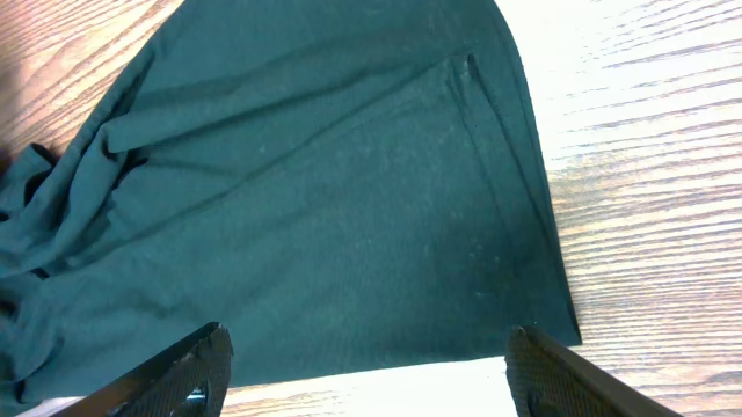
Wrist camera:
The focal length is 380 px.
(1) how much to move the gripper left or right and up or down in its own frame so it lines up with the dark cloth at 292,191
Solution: left: 5.2 cm and down: 2.5 cm
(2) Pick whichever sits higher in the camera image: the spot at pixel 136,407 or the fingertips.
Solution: the fingertips
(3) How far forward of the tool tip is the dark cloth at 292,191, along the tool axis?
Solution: 16.4 cm
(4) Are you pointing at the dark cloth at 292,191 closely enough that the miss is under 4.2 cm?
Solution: no
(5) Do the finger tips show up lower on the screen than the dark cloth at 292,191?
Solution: yes
